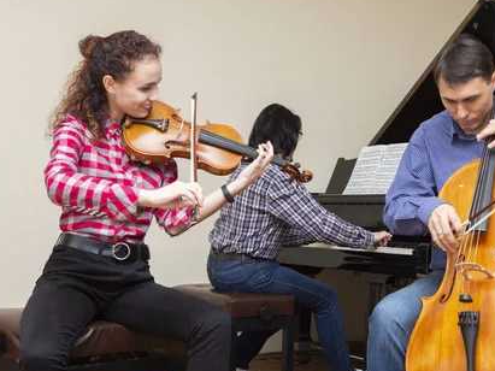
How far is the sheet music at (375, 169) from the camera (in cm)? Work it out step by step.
Opposite edges: (342, 194), (408, 143)
True size ≈ 36.7 cm
Apparent size = √((408 - 342)² + (194 - 143)²) = 83 px
Focal length ≈ 740 px
Depth = focal length · true size / apparent size = 740 · 36.7 / 83 = 327.2 cm
